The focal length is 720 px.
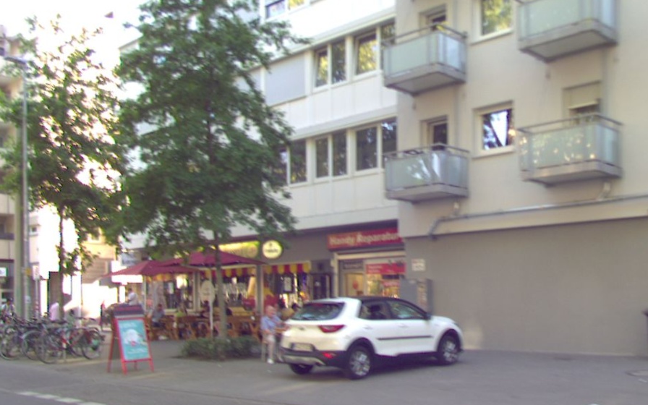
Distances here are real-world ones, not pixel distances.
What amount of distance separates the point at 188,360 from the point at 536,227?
8939 millimetres

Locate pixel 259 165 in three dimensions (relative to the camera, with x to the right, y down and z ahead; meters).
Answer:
(-1.50, -0.81, 17.44)

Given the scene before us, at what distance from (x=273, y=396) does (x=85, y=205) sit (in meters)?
14.0

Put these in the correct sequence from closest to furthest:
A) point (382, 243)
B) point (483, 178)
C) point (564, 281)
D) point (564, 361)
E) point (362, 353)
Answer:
point (362, 353)
point (564, 361)
point (564, 281)
point (483, 178)
point (382, 243)

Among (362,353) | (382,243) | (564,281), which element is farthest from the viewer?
(382,243)

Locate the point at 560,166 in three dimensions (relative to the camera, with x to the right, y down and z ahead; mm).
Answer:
(5143, -758, 15519)

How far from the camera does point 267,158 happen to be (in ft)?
57.0

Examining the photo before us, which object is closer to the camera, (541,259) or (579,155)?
(579,155)

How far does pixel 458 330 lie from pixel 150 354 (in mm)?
6524

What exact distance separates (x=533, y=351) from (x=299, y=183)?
9174 mm

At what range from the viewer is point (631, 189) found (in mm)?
14707

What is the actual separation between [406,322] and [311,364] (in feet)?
7.18

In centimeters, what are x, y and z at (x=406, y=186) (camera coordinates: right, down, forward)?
(202, -35, 1762)

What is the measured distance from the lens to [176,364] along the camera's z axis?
55.6 ft

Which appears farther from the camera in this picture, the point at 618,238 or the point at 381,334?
the point at 618,238

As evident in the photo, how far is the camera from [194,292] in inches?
1101

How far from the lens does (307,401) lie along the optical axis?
10.6 m

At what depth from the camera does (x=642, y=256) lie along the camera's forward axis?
1464 centimetres

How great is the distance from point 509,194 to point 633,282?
3513mm

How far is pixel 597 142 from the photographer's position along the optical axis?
14277 mm

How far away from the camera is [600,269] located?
50.1 feet

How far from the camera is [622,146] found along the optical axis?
1496 centimetres

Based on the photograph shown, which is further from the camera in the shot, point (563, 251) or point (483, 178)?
point (483, 178)
